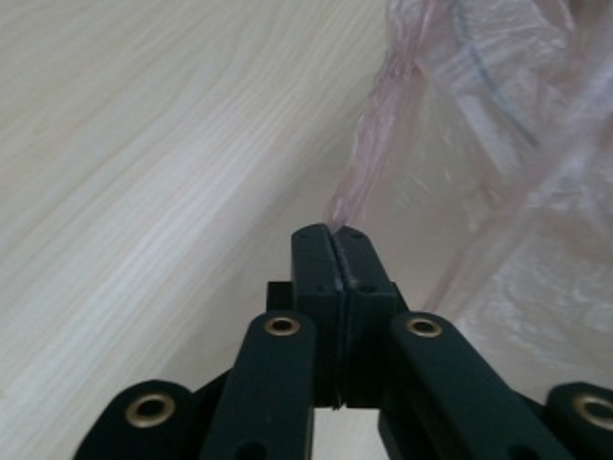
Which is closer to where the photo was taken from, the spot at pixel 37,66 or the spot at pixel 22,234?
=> spot at pixel 22,234
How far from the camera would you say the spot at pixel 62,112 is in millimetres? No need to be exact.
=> 271
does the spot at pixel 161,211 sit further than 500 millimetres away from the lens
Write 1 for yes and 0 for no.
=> 0
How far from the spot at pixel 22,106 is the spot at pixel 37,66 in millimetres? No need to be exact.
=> 40
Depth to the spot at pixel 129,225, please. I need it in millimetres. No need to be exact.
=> 236
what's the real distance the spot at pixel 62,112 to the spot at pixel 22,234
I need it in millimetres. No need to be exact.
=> 95
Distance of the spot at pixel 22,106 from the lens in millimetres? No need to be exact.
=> 270
